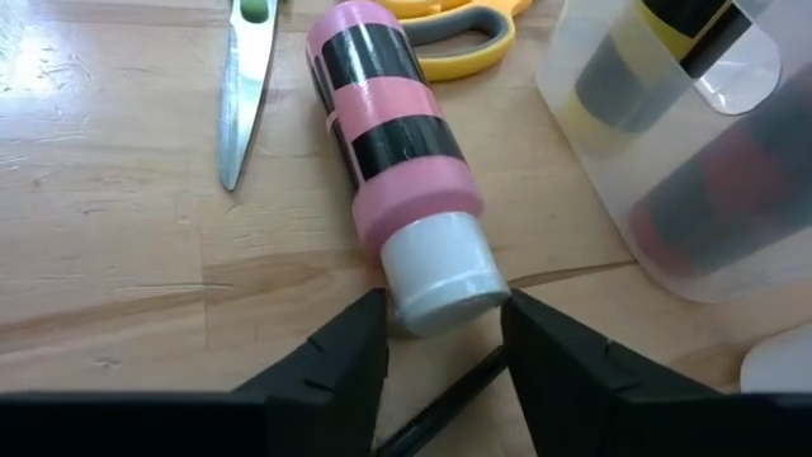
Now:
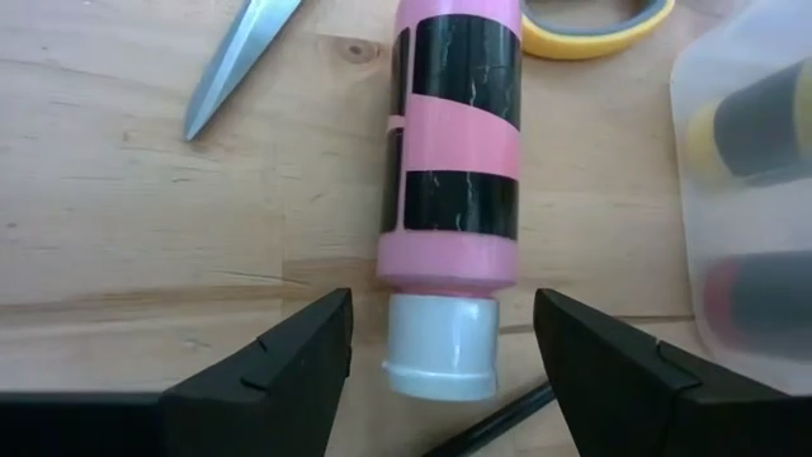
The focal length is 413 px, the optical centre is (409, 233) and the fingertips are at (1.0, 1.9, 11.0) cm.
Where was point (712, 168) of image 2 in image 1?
[592, 129]
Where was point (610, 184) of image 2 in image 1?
[514, 163]
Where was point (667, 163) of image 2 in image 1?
[559, 141]
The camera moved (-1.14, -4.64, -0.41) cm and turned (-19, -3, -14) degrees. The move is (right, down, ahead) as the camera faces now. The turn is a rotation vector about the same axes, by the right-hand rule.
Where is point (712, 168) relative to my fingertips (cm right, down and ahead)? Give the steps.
In image 1: (592, 129)
Lens distortion: small
Without the rotation = (592, 129) rotated by (19, 3, 14) degrees = (688, 22)
Disparity in y = 22 - 168 = -146 px
Pixels from centre = 22 - 233 = -211 px
Depth = (focal length * move down - pixels from centre * move ahead) / disparity = (413 * (-4.64) - (-211) * (-0.41)) / (-146) = (-1916.32 - 86.51) / (-146) = -2002.83 / (-146) = 13.7 cm
Right of the camera ~ 10.2 cm
Down from the camera ~ -2.2 cm
Offset = (right, down, depth) - fingertips = (10.2, -2.2, 13.7) - (1.0, 1.9, 11.0) = (9.2, -4.1, 2.7) cm
Between the fingers? no
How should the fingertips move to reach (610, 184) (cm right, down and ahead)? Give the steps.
In image 1: (514, 163)
Lens distortion: small
Without the rotation = (514, 163) rotated by (19, 3, 14) degrees = (584, 43)
Disparity in y = 43 - 184 = -141 px
Pixels from centre = 43 - 233 = -190 px
Depth = (focal length * move down - pixels from centre * move ahead) / disparity = (413 * (-4.64) - (-190) * (-0.41)) / (-141) = (-1916.32 - 77.9) / (-141) = -1994.22 / (-141) = 14.1 cm
Right of the camera = (x - centre x) * depth / focal length = (610 - 409) * 14.1 / 413 = 6.9 cm
Down from the camera = (y - centre y) * depth / focal length = (184 - 233) * 14.1 / 413 = -1.7 cm
Offset = (right, down, depth) - fingertips = (6.9, -1.7, 14.1) - (1.0, 1.9, 11.0) = (5.9, -3.6, 3.1) cm
Between the fingers? no
